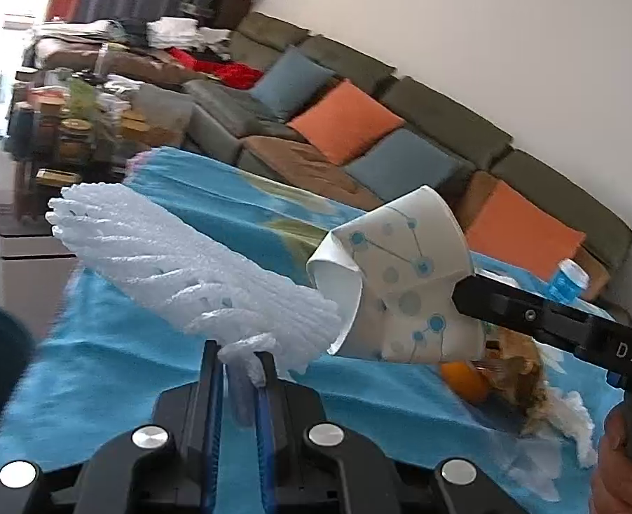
Which of the two, the sofa seen at (x=404, y=128) or the spot seen at (x=464, y=381), is further from the camera?
the sofa
Can you tell how far the cluttered coffee table seen at (x=81, y=128) is from the camera? Use centimetres.
around 84.7 centimeters
How far away from the viewer does the blue-clothed table seen at (x=116, y=374) sit? Use centimetres.
around 19.0 centimeters
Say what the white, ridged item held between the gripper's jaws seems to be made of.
Plastic foam netting
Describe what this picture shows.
A black gripper holds a white foam sleeve next to a crumpled, dotted paper cup above a table with a blue cloth, with a cushioned sofa and clutter in the background.
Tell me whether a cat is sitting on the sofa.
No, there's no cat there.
